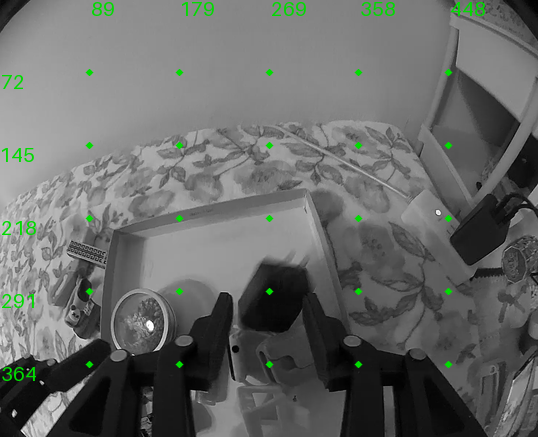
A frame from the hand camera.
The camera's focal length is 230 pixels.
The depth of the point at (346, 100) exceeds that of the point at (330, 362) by 0.271 meters.
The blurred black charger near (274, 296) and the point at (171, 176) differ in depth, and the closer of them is the blurred black charger near (274, 296).
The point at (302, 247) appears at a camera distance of 0.223 meters.
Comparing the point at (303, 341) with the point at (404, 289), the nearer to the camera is the point at (303, 341).
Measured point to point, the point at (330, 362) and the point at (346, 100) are 0.391 meters apart.
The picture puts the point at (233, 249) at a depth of 0.226 meters.
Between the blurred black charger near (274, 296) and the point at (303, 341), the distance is 0.045 meters.
